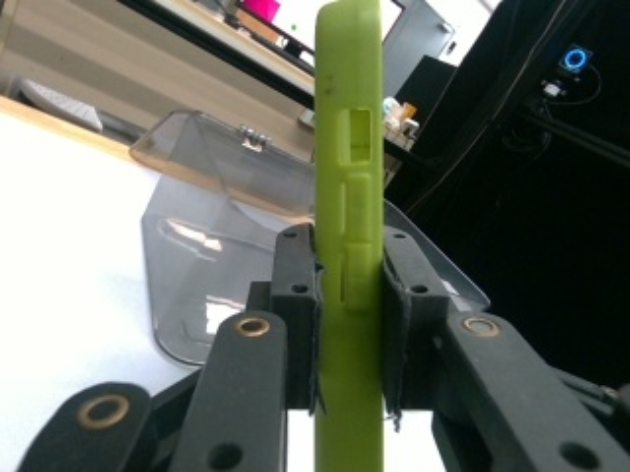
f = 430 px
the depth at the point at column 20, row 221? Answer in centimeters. 25.8
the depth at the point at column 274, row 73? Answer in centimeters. 114.4
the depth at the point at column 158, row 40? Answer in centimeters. 127.9
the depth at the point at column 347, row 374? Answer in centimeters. 9.3
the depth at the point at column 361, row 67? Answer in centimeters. 9.1
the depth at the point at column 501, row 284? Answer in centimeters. 146.7
